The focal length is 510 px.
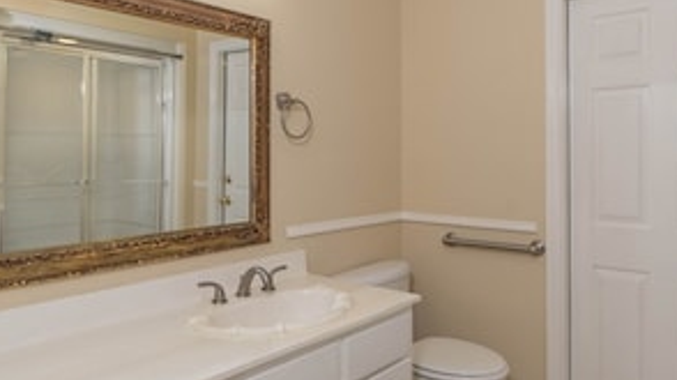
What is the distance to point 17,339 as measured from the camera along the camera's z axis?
4.75 ft

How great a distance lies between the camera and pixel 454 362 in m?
1.98

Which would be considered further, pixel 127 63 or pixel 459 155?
pixel 459 155

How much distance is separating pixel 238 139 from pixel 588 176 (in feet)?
4.68

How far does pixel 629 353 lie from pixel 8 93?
230 centimetres

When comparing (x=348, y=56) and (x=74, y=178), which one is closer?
(x=74, y=178)

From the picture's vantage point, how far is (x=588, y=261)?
206 cm

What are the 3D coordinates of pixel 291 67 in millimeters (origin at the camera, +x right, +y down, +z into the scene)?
(-161, -493, 2122)

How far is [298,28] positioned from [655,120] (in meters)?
1.47

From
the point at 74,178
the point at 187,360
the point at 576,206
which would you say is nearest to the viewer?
the point at 187,360

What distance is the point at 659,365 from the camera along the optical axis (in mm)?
1874

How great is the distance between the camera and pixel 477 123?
233cm

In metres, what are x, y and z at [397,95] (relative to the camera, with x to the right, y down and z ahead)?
(0.33, -0.48, 2.60)

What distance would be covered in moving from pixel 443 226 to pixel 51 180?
1.61m

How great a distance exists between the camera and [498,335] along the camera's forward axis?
229cm

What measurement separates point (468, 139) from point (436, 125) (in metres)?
0.20

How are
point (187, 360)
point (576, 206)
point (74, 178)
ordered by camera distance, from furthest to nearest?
point (576, 206) > point (74, 178) > point (187, 360)

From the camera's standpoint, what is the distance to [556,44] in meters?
2.06

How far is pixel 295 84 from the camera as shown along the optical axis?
7.02ft

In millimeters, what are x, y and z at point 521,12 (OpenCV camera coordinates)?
(832, -788, 2172)

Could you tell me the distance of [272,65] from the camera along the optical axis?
6.76 ft

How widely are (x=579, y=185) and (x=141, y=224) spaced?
168 centimetres
